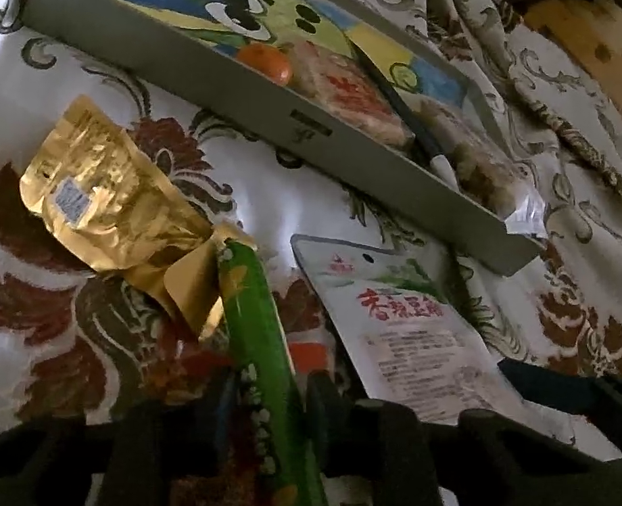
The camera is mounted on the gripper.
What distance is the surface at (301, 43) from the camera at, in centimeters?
33.5
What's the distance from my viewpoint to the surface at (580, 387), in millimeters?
223
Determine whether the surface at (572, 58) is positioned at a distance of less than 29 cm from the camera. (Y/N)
N
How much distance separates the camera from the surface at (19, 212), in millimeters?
149
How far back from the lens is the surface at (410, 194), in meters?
0.289
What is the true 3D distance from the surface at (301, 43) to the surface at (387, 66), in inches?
5.6
